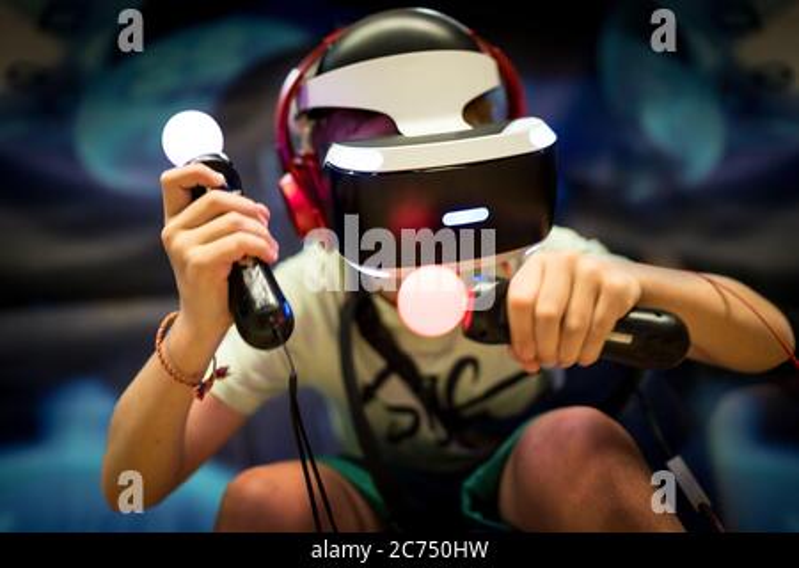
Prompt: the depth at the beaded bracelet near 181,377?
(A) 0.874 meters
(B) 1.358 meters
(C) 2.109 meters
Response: (A)

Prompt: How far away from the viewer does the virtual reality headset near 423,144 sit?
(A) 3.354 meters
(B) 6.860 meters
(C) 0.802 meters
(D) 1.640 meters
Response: (C)

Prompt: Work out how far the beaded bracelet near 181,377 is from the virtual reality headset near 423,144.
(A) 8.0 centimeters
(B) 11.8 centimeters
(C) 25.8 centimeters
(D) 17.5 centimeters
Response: (C)

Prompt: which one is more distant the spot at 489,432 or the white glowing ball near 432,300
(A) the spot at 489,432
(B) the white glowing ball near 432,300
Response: (A)

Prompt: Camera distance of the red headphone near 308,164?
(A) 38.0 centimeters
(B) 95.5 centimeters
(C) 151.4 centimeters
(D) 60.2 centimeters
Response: (B)

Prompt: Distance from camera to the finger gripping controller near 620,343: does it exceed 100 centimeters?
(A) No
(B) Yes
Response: (A)

